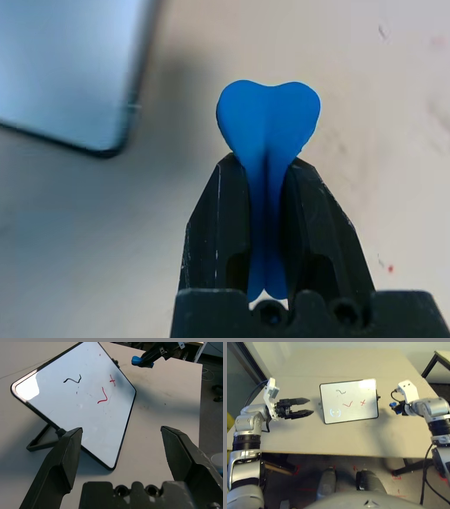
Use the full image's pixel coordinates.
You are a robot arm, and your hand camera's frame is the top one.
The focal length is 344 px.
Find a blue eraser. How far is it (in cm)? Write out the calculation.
Location: (267, 119)
Edge pixels: (269, 86), (269, 292)
Apparent size = 292 − 86 = 206 px
Actual size ≈ 6.1 cm
Depth = focal length × actual size ÷ apparent size = 344 × 6.1 ÷ 206 = 10.2 cm
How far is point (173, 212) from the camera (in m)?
0.157
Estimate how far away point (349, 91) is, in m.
0.176
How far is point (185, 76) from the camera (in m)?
0.165
